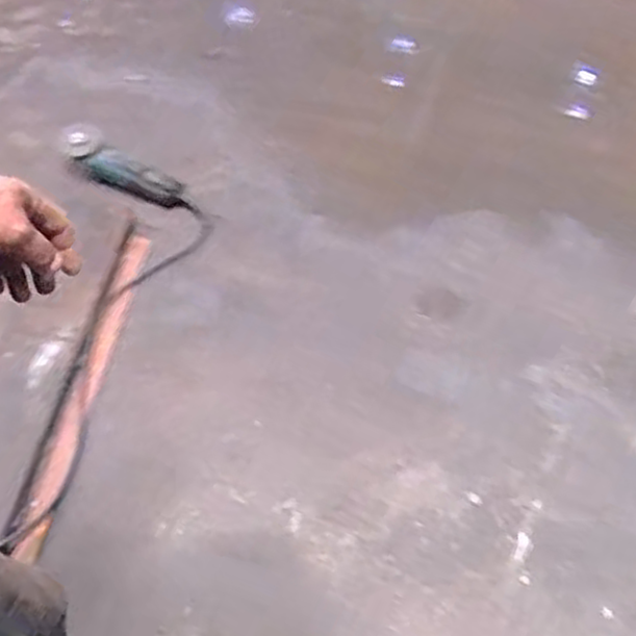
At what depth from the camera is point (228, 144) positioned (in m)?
1.796

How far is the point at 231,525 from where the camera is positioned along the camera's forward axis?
1.333 meters

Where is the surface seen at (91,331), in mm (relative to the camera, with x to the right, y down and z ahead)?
(-444, 25, 1543)

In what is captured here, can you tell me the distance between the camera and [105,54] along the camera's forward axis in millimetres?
2067

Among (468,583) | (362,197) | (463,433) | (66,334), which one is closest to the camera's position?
(468,583)

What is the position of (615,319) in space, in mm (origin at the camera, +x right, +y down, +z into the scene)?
(573, 2, 1463)

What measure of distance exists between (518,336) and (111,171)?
0.918 m

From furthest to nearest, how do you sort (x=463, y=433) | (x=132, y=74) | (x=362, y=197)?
1. (x=132, y=74)
2. (x=362, y=197)
3. (x=463, y=433)

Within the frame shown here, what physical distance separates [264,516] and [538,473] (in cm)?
47.1

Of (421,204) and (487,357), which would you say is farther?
(421,204)

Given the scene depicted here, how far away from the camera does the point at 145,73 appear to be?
205.4 cm

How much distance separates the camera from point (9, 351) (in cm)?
148.2

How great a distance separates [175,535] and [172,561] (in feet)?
0.140

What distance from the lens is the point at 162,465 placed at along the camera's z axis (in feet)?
4.601

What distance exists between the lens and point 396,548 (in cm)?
127.9

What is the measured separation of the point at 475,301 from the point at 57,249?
996 millimetres

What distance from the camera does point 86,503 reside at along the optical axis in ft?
4.463

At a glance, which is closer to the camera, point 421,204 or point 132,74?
point 421,204

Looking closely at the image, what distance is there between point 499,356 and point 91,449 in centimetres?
76.7

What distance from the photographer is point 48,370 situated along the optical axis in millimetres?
1483

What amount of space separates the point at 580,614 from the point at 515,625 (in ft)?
0.330

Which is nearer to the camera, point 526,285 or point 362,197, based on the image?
point 526,285

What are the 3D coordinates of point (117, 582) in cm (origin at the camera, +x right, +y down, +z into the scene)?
(-32.3, 42.6, 129.1)
